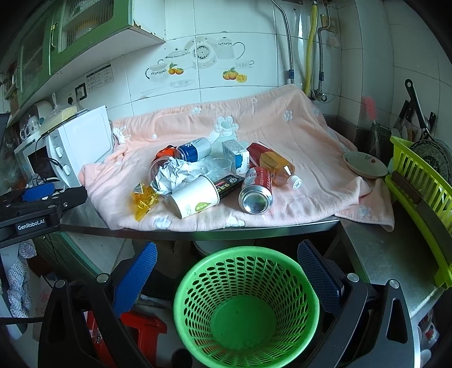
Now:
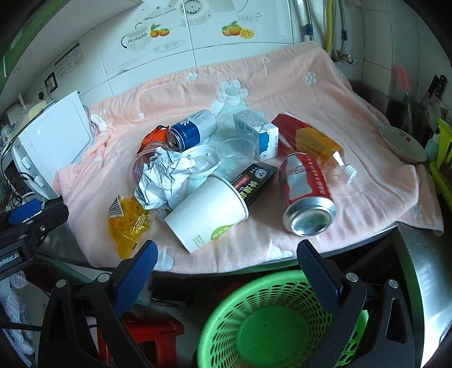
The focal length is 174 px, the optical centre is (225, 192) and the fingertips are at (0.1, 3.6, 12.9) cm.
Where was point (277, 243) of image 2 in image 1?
[234, 214]
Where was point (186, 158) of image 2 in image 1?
[187, 164]
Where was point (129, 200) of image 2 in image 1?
[147, 187]
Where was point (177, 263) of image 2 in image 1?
[172, 223]
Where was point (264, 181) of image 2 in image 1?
[234, 184]
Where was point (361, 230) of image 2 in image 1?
[299, 216]
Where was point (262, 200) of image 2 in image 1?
[231, 196]
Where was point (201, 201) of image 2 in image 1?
[192, 186]
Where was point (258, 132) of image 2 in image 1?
[235, 154]
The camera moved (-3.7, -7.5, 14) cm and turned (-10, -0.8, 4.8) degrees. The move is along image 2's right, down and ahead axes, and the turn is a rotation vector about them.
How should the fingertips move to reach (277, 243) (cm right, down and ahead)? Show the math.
In image 1: (234, 214)
Lens distortion: small
With the camera's turn undone = (234, 214) rotated by (10, 0.8, -4.8) degrees = (237, 183)
Parallax in y = 183 - 243 = -60 px
Pixels from centre = 183 - 192 = -9 px
Depth = (focal length × move down - pixels from centre × move ahead) / parallax = (174 × (-7.5) - (-9) × 14) / (-60) = (-1305 - (-126)) / (-60) = -1179 / (-60) = 19.6 cm
Right of the camera ≈ 6.2 cm
Down from the camera ≈ 6.0 cm
From the fingertips = (right, down, depth) - fingertips = (6.2, 6.0, 19.6) - (0.1, 3.6, 12.9) = (6.1, 2.4, 6.7) cm
Would closing now pinch that exact spot? no
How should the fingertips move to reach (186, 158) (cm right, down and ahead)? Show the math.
In image 1: (187, 164)
Lens distortion: small
With the camera's turn undone = (187, 164) rotated by (10, 0.8, -4.8) degrees = (184, 135)
Parallax in y = 135 - 158 = -23 px
Pixels from centre = 135 - 192 = -57 px
Depth = (focal length × move down - pixels from centre × move ahead) / parallax = (174 × (-7.5) - (-57) × 14) / (-23) = (-1305 - (-798)) / (-23) = -507 / (-23) = 22.0 cm
Right of the camera ≈ -5.0 cm
Down from the camera ≈ -4.4 cm
From the fingertips = (right, down, depth) - fingertips = (-5.0, -4.4, 22.0) - (0.1, 3.6, 12.9) = (-5.1, -8.0, 9.1) cm
Would closing now pinch that exact spot? no
